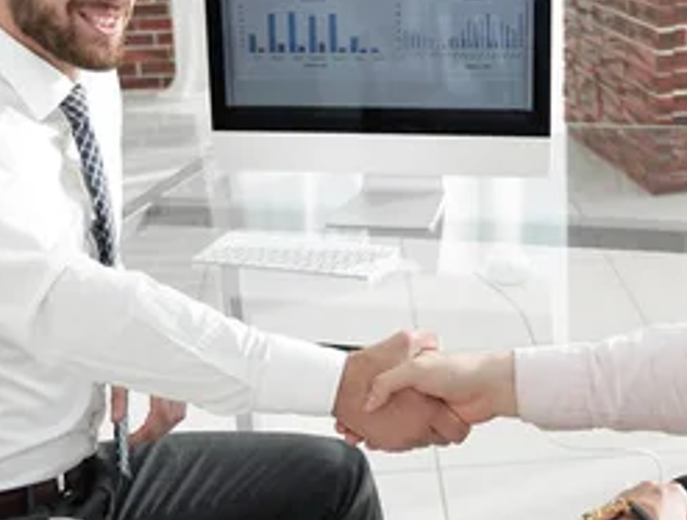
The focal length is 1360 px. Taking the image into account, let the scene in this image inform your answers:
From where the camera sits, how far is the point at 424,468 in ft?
10.1

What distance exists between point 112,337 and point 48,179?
0.25 m

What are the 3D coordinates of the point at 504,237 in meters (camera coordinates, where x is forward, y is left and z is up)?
(2.41, -0.28, 0.04)

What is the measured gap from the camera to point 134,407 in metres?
3.51

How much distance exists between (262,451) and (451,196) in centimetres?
95

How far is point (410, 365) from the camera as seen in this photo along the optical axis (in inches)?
66.2

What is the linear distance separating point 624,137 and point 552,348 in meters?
1.43

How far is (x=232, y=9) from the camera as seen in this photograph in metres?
2.65

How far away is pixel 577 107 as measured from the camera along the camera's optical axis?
5828 millimetres

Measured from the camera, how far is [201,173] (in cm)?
290

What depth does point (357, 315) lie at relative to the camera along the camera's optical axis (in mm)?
2073

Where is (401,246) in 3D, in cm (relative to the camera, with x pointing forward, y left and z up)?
(239, -10, 2)

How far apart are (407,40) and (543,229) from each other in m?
0.44

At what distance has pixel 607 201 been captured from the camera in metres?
2.58

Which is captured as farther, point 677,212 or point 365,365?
point 677,212

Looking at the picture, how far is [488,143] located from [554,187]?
210mm

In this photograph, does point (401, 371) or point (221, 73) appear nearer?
point (401, 371)

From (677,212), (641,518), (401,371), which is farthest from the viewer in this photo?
(677,212)

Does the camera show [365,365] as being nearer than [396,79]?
Yes

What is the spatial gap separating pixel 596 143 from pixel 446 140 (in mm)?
513

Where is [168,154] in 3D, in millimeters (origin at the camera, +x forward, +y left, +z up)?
(3189, 388, 234)

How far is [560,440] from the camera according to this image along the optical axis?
3.14 metres

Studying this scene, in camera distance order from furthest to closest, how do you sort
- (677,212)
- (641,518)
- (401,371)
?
(677,212)
(401,371)
(641,518)
